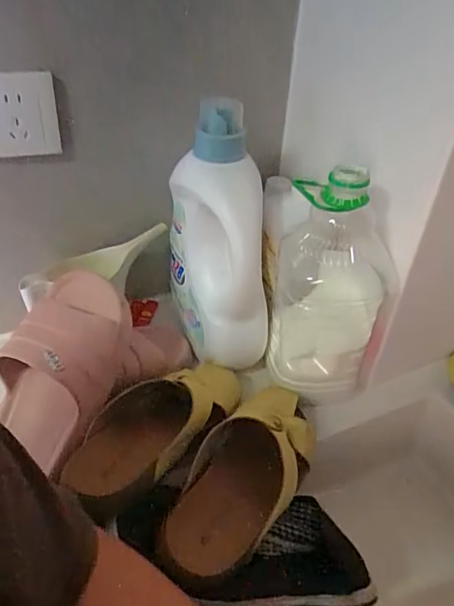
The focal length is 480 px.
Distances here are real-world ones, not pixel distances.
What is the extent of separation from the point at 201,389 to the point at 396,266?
0.25 metres

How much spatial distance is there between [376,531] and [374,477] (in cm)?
6.9

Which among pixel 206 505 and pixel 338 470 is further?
pixel 338 470

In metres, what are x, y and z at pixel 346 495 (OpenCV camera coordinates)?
(0.158, 0.254, 0.634)

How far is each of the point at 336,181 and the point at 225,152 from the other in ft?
0.48

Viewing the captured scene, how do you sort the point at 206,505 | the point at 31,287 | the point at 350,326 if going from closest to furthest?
the point at 206,505 < the point at 350,326 < the point at 31,287

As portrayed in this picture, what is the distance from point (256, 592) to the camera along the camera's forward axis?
1.334ft

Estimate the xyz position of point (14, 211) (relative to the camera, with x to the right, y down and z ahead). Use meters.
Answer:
(-0.268, -0.115, 0.605)

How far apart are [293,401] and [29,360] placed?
0.29 metres

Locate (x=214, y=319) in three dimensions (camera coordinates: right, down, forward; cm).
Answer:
(-1.5, 1.9, 56.7)

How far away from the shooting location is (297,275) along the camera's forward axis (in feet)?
1.69

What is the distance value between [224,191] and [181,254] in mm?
100

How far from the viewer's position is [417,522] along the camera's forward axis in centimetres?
63.3

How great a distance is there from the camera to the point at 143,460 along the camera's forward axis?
0.45 meters

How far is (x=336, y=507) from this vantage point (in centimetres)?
63.0

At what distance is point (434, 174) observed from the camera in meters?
0.45

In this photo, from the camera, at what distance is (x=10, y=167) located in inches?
21.86

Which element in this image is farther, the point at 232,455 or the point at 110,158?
the point at 110,158

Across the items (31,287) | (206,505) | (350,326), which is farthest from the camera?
(31,287)

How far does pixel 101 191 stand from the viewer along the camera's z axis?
69.2 centimetres

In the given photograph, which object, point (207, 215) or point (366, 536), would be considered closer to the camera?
point (207, 215)

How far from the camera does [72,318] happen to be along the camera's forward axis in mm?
508

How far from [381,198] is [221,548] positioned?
363 mm
